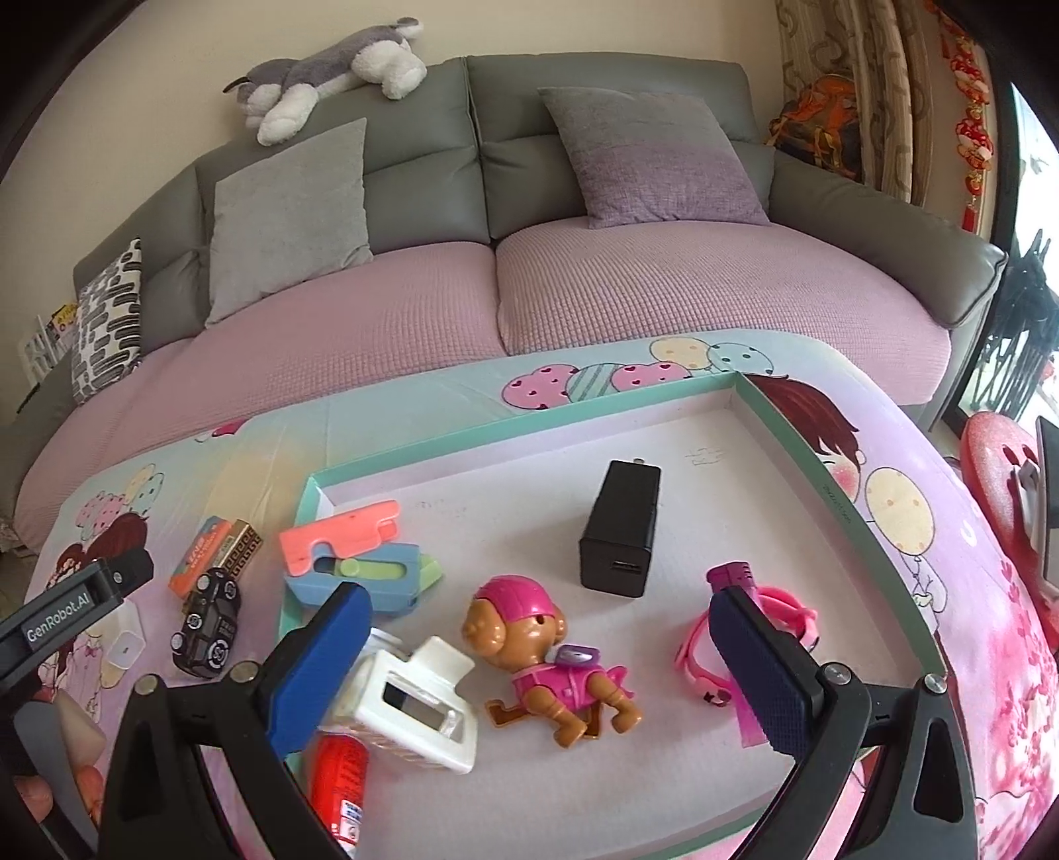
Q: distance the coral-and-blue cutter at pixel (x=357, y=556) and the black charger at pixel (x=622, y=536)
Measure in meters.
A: Roughly 0.128 meters in a straight line.
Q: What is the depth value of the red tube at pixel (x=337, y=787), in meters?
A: Looks like 0.110 meters.
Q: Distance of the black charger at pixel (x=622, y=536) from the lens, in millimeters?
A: The black charger at pixel (x=622, y=536) sits about 164 millimeters away.
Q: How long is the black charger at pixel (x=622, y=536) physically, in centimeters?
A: Roughly 6.3 centimeters.
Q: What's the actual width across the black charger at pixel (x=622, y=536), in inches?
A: My estimate is 1.1 inches.
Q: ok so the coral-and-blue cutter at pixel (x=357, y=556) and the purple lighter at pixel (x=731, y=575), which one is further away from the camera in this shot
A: That would be the coral-and-blue cutter.
